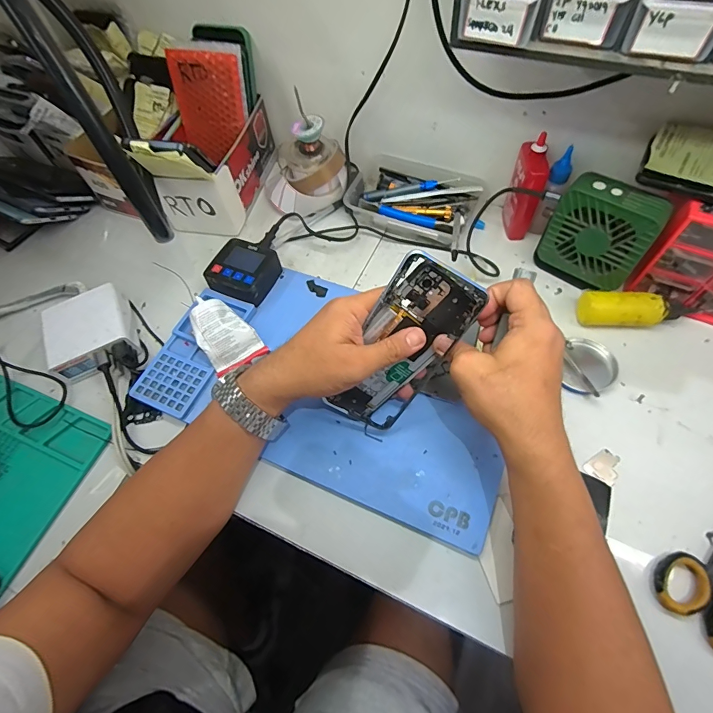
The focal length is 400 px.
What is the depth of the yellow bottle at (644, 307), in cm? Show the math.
Opposite edges: (575, 308), (697, 310)
Actual size ≈ 13.4 cm
Size in pixels = √((697 - 575)² + (310 - 308)²) = 122 px
Distance = focal length · actual size / size in pixels = 400 · 13.4 / 122 = 43.9 cm
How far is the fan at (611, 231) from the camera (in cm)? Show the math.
Opposite edges: (626, 183), (575, 286)
Actual size ≈ 12.7 cm
Size in pixels = √((626 - 575)² + (286 - 183)²) = 115 px
Distance = focal length · actual size / size in pixels = 400 · 12.7 / 115 = 44.2 cm
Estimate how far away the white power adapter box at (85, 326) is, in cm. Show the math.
Opposite edges: (45, 358), (136, 320)
Actual size ≈ 11.5 cm
Size in pixels = √((136 - 45)² + (358 - 320)²) = 99 px
Distance = focal length · actual size / size in pixels = 400 · 11.5 / 99 = 46.5 cm
